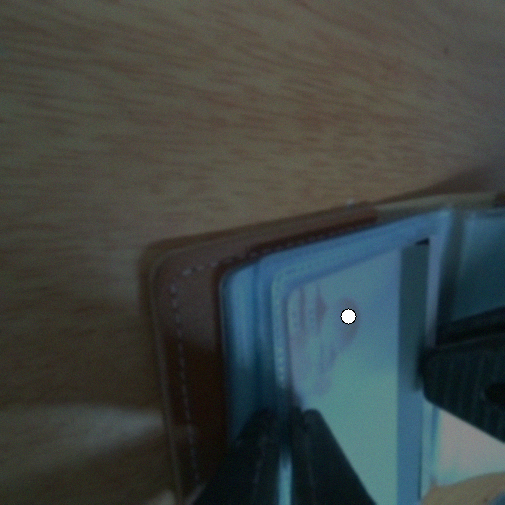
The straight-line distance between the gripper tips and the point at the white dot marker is 1.1 inches.
